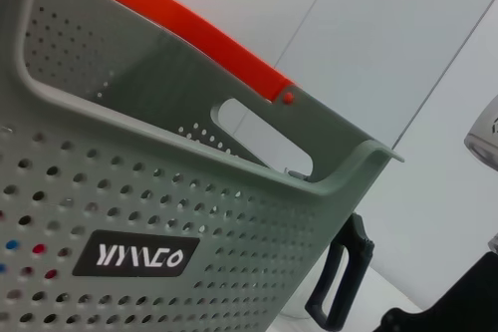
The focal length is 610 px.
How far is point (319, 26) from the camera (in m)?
0.660
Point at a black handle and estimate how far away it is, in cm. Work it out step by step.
Position in the image: (353, 238)
Edges: (319, 326), (362, 222)
Size in pixels = √((362 − 319)² + (326 − 222)²) = 113 px
Physical size ≈ 10.4 cm
Distance = focal length × physical size / size in pixels = 610 × 10.4 / 113 = 56.1 cm
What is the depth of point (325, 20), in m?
0.661
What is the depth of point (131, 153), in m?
0.220
